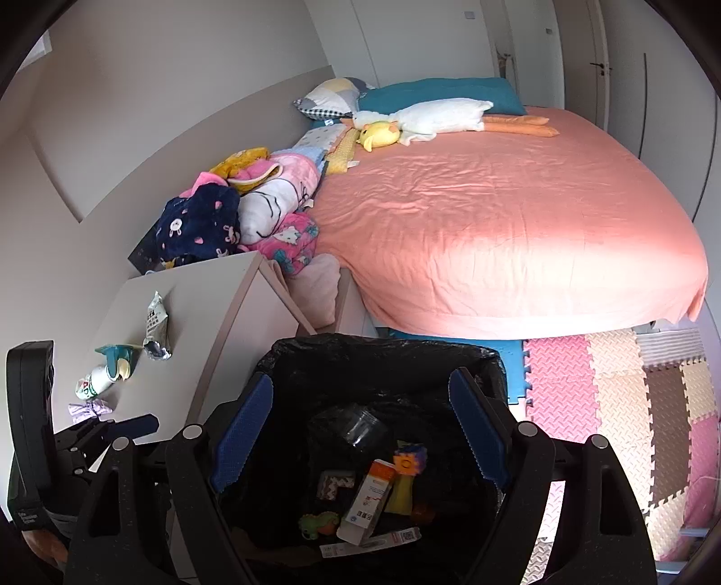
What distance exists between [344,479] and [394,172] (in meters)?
1.034

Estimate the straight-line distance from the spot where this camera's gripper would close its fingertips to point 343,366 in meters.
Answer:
0.271

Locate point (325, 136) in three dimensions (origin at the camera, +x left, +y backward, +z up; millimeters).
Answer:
(184, -1266, 881)

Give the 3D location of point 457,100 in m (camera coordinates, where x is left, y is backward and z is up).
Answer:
(-0.493, -1.068, 1.033)

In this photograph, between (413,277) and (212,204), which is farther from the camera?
(413,277)

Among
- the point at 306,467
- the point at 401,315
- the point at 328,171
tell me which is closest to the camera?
the point at 306,467

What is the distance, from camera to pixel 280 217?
2.550 feet

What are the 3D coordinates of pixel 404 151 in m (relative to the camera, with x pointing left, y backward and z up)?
(-0.202, -1.117, 0.692)

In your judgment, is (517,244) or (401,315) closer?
(517,244)

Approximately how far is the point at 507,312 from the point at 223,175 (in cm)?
97.4

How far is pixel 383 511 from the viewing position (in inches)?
14.43

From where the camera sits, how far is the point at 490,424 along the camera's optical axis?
76 mm

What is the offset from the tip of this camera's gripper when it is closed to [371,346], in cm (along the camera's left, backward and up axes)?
(-1.2, -21.2, -1.8)

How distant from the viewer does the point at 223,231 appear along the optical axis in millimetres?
567

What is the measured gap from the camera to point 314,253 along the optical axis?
797mm

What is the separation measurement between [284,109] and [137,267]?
48.89 inches

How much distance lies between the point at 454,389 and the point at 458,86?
74.11 inches

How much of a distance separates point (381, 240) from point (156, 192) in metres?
0.711

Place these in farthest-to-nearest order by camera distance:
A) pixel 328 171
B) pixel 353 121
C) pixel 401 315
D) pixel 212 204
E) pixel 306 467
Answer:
pixel 353 121
pixel 328 171
pixel 401 315
pixel 212 204
pixel 306 467

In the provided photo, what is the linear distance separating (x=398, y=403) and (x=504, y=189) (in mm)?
772

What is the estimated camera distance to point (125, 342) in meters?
0.376

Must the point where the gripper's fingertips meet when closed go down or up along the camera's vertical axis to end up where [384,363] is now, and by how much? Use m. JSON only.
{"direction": "down", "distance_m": 0.043}

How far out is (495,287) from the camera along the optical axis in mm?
730

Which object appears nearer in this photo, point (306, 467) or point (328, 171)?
point (306, 467)

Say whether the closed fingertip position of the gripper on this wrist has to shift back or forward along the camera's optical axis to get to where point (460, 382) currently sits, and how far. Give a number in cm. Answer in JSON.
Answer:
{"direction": "back", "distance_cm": 2.8}

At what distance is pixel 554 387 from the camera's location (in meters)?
0.775

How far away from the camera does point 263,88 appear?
1072 millimetres
